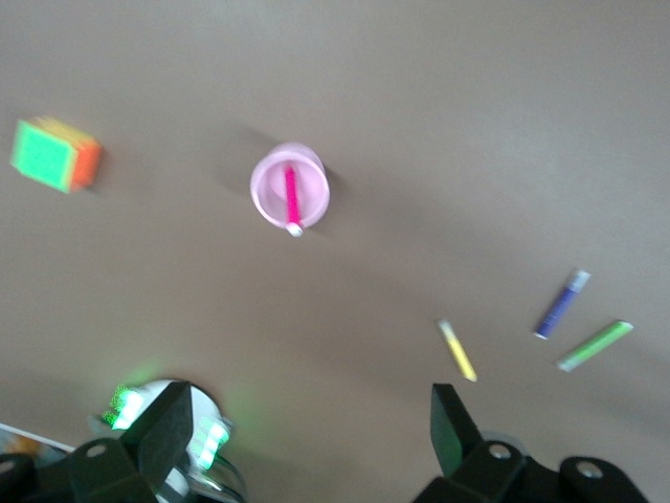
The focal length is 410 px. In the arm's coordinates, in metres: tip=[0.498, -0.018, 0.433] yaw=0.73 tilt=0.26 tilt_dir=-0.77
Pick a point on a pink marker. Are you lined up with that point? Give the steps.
Pink marker: pixel (294, 222)
Spot straight below the gripper: (322, 208)
Gap right in the picture ≈ -0.034 m
Gap up in the picture ≈ -0.013 m
Picture right, in the arm's axes = (cos(yaw), sin(yaw)) = (cos(0.73), sin(0.73)) = (0.745, 0.667)
Picture up, in the arm's axes = (-sin(yaw), cos(yaw)) = (-0.667, 0.745)
Move = gap right × picture right + gap up × picture up = -0.034 × (0.745, 0.667) + (-0.013) × (-0.667, 0.745) = (-0.017, -0.032) m
Goal = tip + move = (0.498, -0.018) + (-0.017, -0.032) = (0.481, -0.050) m
Distance to move = √((-0.017)² + (-0.032)²) = 0.036 m
Lined up (within 0.02 m)? 0.036 ≥ 0.02, so no
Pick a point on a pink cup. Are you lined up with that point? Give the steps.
Pink cup: pixel (315, 201)
Spot straight below the gripper: (322, 208)
Gap right in the picture ≈ -0.010 m
Gap up in the picture ≈ -0.001 m
Picture right, in the arm's axes = (cos(yaw), sin(yaw)) = (cos(0.73), sin(0.73)) = (0.745, 0.667)
Picture up, in the arm's axes = (-sin(yaw), cos(yaw)) = (-0.667, 0.745)
Move = gap right × picture right + gap up × picture up = -0.010 × (0.745, 0.667) + (-0.001) × (-0.667, 0.745) = (-0.007, -0.007) m
Goal = tip + move = (0.498, -0.018) + (-0.007, -0.007) = (0.491, -0.025) m
Distance to move = √((-0.007)² + (-0.007)²) = 0.010 m
Lined up (within 0.02 m)? 0.010 < 0.02, so yes
